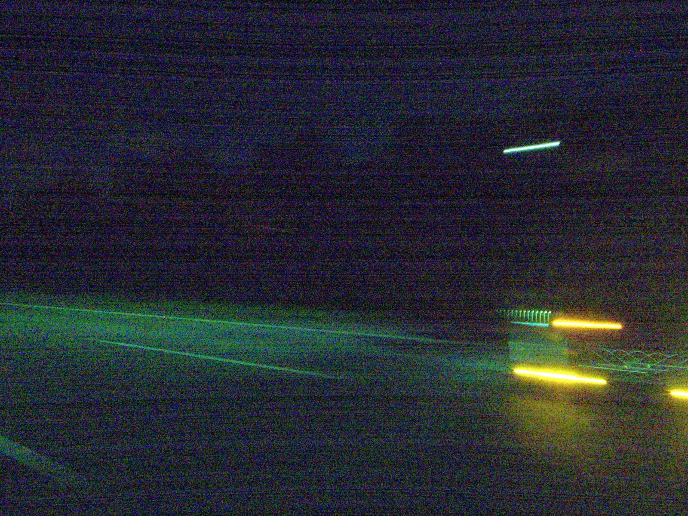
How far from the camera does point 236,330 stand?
36.4ft

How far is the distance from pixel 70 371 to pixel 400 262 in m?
13.4

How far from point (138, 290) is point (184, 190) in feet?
35.1

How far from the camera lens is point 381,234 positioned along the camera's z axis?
19.5 metres

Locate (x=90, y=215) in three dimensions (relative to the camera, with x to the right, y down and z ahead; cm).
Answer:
(-2235, -357, 3826)

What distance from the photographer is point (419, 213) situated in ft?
59.6

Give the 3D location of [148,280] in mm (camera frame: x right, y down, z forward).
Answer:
(-10556, 1154, 23170)

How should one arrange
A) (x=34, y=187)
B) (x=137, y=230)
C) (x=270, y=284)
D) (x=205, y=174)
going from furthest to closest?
(x=34, y=187)
(x=137, y=230)
(x=205, y=174)
(x=270, y=284)

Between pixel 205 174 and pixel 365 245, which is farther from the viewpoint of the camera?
pixel 205 174

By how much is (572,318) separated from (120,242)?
37.8 metres

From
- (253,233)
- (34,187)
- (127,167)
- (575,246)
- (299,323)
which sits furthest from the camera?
(34,187)

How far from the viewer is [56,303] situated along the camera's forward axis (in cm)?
2062

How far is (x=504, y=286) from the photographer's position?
48.6 ft

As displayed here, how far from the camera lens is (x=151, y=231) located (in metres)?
33.4

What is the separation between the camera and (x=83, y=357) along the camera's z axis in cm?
769

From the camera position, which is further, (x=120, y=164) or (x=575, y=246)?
(x=120, y=164)

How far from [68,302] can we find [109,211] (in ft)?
56.4

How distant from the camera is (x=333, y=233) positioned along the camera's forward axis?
24.6 meters

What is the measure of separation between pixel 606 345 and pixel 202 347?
7.09 metres

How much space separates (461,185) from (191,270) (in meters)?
16.6

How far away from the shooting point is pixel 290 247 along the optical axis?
2464cm

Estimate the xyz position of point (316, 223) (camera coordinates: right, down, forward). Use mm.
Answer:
(-1732, -2117, 26939)

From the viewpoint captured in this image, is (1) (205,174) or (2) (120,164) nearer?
(1) (205,174)
